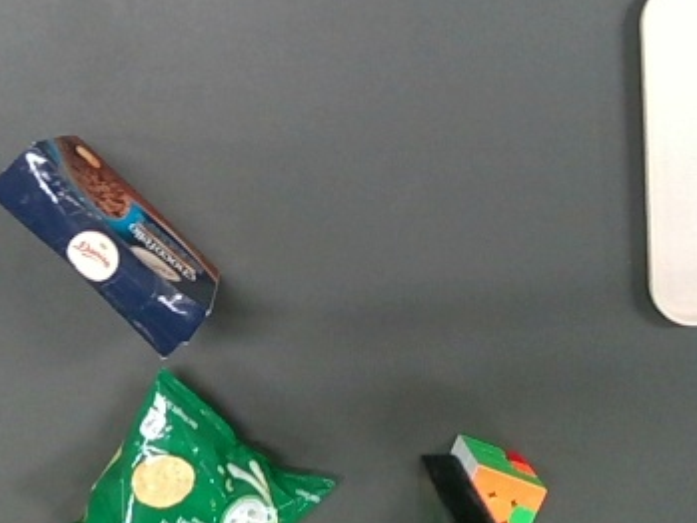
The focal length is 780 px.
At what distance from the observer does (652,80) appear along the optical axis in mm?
545

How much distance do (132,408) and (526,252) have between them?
1.008ft

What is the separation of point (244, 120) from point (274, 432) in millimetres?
234

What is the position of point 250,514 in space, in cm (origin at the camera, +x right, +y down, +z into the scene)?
(-7.0, 17.7, 55.1)

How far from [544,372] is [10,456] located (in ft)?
1.313

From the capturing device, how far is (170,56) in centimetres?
50.1

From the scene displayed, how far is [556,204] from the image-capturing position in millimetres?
567

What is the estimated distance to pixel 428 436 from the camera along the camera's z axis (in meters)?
0.603

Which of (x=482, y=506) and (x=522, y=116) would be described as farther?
(x=522, y=116)

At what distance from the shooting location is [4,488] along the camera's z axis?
0.569m

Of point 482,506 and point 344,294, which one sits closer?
point 482,506

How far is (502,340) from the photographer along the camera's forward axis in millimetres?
586

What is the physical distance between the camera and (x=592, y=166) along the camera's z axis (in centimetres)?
56.5

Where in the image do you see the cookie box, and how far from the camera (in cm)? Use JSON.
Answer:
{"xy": [100, 244], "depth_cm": 46.8}

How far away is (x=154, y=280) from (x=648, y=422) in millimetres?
383

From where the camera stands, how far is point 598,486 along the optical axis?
0.626 m

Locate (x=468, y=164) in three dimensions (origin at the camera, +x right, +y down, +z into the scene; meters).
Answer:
(0.081, -0.068, 0.550)
